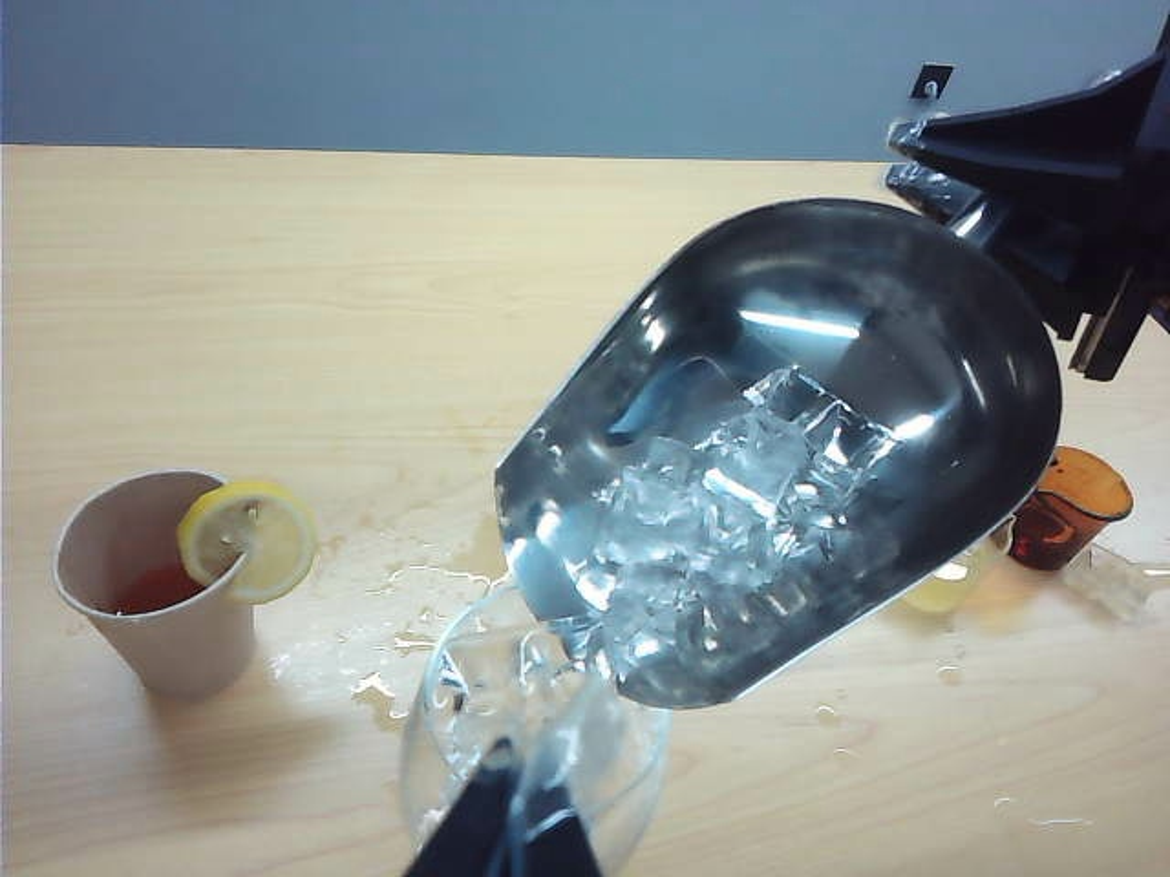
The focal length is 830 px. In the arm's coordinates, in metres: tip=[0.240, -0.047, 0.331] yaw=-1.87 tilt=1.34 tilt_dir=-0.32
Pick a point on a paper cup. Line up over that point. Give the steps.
Paper cup: pixel (156, 587)
Spot straight below the gripper: below the image
Gap right in the image ≈ -0.178 m
Gap up in the image ≈ 0.196 m
Image right, in the arm's axes = (cos(yaw), sin(yaw)) = (cos(-1.87), sin(-1.87)) = (-0.295, -0.956)
Image up, in the arm's axes = (-sin(yaw), cos(yaw)) = (0.956, -0.295)
Move = gap right × image right + gap up × image up = -0.178 × (-0.295, -0.956) + 0.196 × (0.956, -0.295) = (0.240, 0.112) m
Target = tip + move = (0.240, -0.047) + (0.240, 0.112) = (0.480, 0.065) m
Distance to move = √(0.240² + 0.112²) = 0.265 m
Already lined up (within 0.02 m)? 0.265 ≥ 0.02, so no
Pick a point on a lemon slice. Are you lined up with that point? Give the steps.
Lemon slice: pixel (249, 539)
Spot straight below the gripper: below the image
Gap right in the image ≈ -0.119 m
Gap up in the image ≈ 0.180 m
Image right, in the arm's axes = (cos(yaw), sin(yaw)) = (cos(-1.87), sin(-1.87)) = (-0.295, -0.956)
Image up, in the arm's axes = (-sin(yaw), cos(yaw)) = (0.956, -0.295)
Move = gap right × image right + gap up × image up = -0.119 × (-0.295, -0.956) + 0.180 × (0.956, -0.295) = (0.207, 0.061) m
Target = tip + move = (0.240, -0.047) + (0.207, 0.061) = (0.447, 0.014) m
Distance to move = √(0.207² + 0.061²) = 0.216 m
Lined up (within 0.02 m)? 0.216 ≥ 0.02, so no
